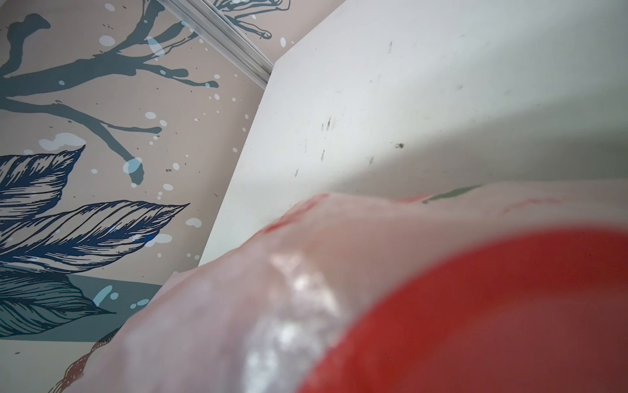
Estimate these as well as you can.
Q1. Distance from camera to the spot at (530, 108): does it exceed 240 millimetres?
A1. Nope.

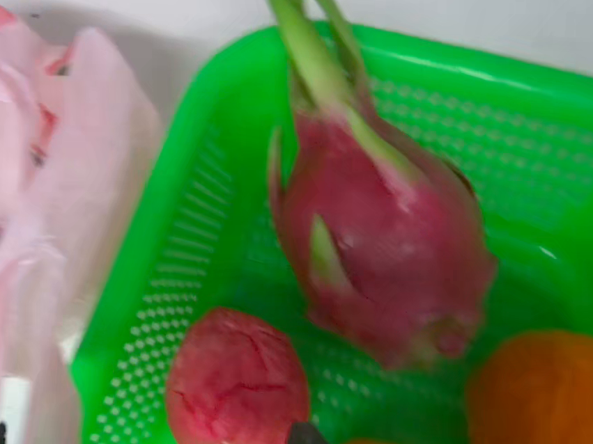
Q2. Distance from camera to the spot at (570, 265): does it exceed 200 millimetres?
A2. Yep.

